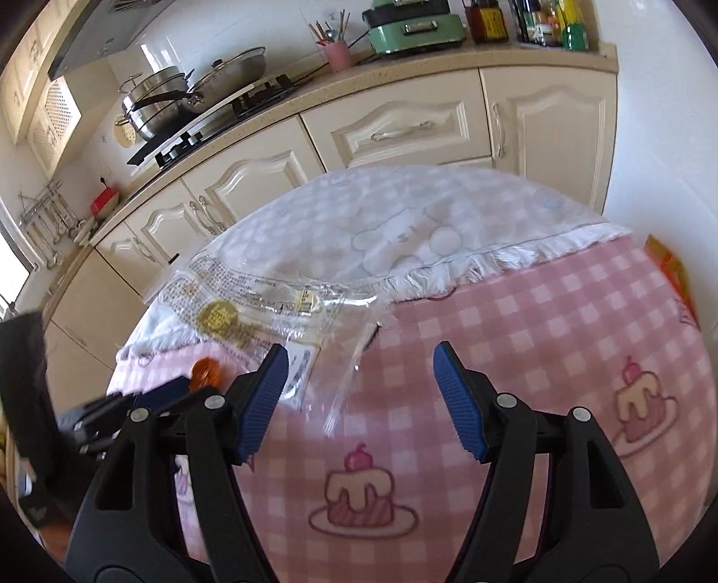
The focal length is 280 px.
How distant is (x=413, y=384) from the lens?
0.444 feet

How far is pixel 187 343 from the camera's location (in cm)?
21.5

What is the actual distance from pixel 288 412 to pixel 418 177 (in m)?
0.23

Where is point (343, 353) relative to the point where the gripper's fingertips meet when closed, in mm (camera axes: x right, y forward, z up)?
(-11, 31, -9)

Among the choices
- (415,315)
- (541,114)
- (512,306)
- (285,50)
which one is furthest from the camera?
(285,50)

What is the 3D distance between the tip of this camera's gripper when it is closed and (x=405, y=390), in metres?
0.03

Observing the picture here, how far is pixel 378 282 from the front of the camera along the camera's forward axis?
7.34 inches

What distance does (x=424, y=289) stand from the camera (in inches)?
6.69

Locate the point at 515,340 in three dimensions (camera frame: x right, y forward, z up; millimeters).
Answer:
(83, 129, -34)

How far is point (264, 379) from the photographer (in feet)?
0.29

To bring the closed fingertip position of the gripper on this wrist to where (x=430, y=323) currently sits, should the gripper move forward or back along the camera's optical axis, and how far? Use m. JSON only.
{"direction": "forward", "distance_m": 0.026}

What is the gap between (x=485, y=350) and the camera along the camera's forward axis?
13.3 cm

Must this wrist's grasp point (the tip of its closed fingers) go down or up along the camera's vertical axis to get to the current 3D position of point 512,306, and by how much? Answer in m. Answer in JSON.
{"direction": "up", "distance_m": 0.020}

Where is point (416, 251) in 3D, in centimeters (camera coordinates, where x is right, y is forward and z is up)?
(3.9, 19.3, 1.8)

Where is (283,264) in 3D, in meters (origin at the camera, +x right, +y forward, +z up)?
(-0.068, 0.236, 0.011)

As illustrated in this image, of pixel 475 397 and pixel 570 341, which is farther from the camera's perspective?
pixel 570 341

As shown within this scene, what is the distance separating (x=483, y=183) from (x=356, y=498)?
9.84 inches

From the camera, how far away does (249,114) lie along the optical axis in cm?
61.9

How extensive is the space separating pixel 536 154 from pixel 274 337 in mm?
705

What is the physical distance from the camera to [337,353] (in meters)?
0.16

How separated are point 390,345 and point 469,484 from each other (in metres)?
0.09

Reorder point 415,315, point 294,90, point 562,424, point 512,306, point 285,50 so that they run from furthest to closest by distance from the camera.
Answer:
point 285,50 > point 294,90 > point 415,315 > point 512,306 > point 562,424

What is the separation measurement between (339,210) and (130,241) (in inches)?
42.62

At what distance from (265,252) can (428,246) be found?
15.7 cm

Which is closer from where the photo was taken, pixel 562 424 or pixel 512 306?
pixel 562 424

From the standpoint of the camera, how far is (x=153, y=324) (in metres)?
0.26
